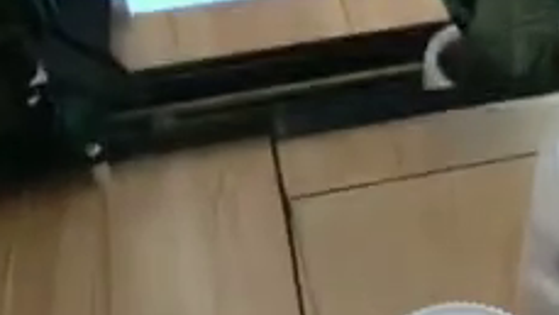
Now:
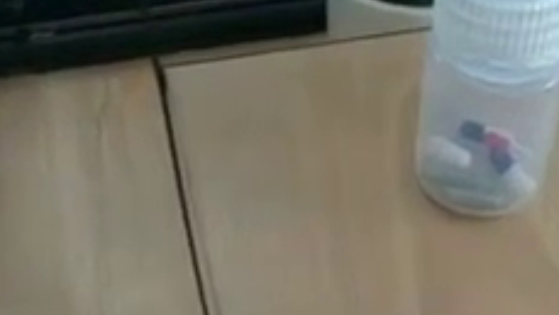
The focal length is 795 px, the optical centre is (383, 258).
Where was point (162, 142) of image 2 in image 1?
[271, 222]
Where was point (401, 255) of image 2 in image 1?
out of view
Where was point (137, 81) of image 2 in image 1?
[249, 166]
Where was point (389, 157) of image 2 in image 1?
[492, 289]
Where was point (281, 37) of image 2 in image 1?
[379, 116]
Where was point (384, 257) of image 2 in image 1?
out of view
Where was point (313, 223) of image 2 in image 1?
out of view
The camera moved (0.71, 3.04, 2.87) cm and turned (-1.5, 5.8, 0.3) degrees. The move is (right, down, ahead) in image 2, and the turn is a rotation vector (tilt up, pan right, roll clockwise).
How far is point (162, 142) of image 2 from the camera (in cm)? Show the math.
Match in image 1: (271, 222)
Lens distortion: small
With the camera's turn undone = (271, 222) rotated by (1.5, -5.8, -0.3) degrees = (187, 201)
Parallax in y = 201 - 142 = 59 px
Pixels from centre = 201 - 258 = -57 px
Depth = (focal length * move down - pixels from centre * move ahead) / parallax = (795 * 3.04 - (-57) * 2.87) / 59 = (2416.8 - (-163.59)) / 59 = 2580.39 / 59 = 43.7 cm
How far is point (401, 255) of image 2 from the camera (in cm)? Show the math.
Match in image 1: out of view, so can't triangulate
Depth by eye: about 19.4 cm
